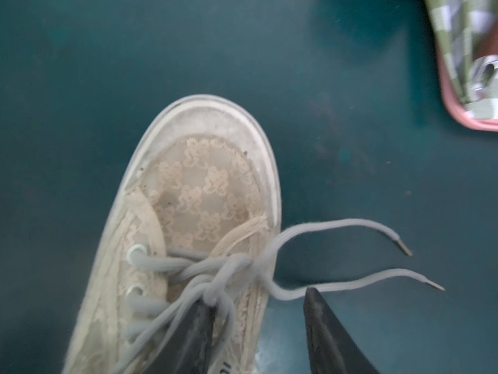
In this picture, the shoe at column 204, row 188 is left of the gripper or right? -> left
Checking: how far is the shoe at column 204, row 188 from my camera right now (inches)? A rough figure will do. Leave out the unit. -> 6
